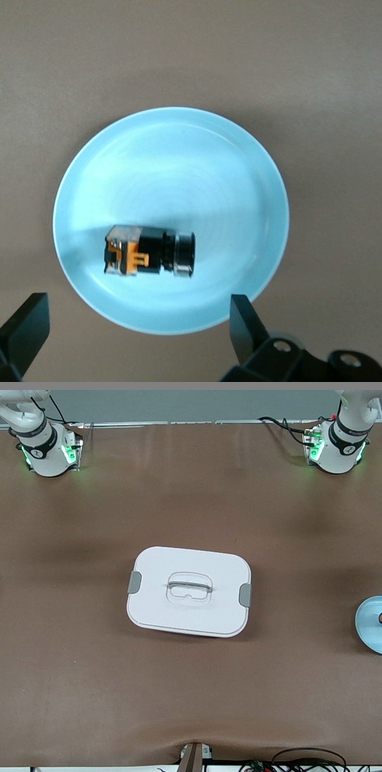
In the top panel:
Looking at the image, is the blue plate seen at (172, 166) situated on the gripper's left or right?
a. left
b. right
b
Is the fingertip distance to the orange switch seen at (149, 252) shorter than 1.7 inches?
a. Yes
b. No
b
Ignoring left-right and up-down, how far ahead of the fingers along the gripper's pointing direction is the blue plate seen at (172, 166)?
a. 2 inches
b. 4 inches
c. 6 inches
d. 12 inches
b
